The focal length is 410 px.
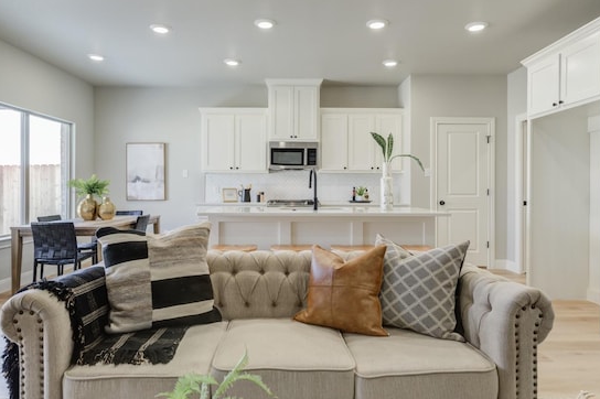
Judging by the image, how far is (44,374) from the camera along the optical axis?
59.3 inches

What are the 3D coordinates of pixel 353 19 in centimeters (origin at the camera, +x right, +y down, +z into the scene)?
(49, -164, 370)

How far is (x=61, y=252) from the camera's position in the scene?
3.66 meters

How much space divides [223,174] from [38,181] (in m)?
2.41

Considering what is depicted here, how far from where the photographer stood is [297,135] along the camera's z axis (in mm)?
5794

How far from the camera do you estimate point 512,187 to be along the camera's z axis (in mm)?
5499

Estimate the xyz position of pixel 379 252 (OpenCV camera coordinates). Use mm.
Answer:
(378, 252, 1941)

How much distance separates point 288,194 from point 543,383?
4293mm

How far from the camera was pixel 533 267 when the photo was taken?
4.05m

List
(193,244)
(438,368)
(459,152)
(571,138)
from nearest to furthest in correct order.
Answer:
(438,368), (193,244), (571,138), (459,152)

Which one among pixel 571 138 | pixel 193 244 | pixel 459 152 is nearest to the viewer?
pixel 193 244

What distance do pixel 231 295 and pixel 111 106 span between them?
5.15 metres

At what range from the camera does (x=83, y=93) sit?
5.89m

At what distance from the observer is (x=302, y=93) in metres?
5.78

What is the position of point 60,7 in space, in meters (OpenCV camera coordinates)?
(-2.04, -1.64, 3.42)

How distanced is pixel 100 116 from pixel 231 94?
79.6 inches

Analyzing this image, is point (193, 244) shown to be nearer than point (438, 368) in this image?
No

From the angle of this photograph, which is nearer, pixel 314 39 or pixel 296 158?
pixel 314 39

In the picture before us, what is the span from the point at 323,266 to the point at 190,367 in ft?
2.46

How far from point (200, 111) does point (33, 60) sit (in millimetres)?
2128

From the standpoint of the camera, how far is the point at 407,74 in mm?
5548

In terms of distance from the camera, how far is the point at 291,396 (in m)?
1.51

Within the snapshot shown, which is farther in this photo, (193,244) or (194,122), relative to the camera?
(194,122)
